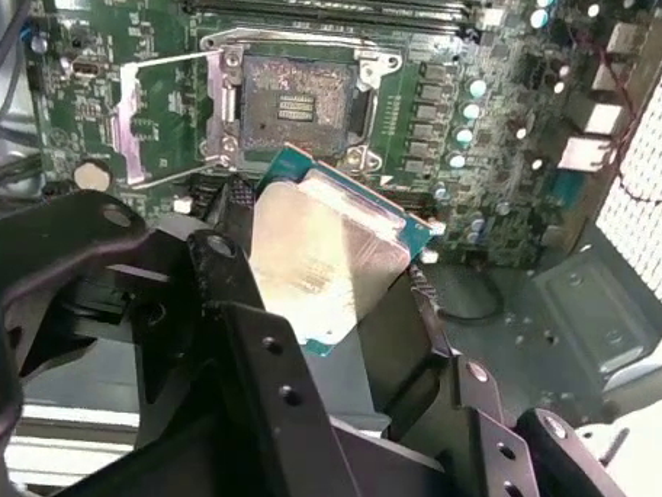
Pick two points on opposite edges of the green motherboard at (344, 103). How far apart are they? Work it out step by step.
Physical size ≈ 28.5 cm
Opposite edges: (37, 103), (566, 103)
Size in the image = 566 − 37 = 529 px
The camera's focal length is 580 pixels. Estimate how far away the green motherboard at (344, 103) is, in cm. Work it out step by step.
Distance from the camera = focal length × physical size ÷ size in the image = 580 × 28.5 ÷ 529 = 31.2 cm
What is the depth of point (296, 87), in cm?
29.9
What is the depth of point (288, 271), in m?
0.15
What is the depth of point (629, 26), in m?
0.27
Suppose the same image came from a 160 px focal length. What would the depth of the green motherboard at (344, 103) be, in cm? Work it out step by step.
Distance from the camera = focal length × physical size ÷ size in the image = 160 × 28.5 ÷ 529 = 8.6 cm
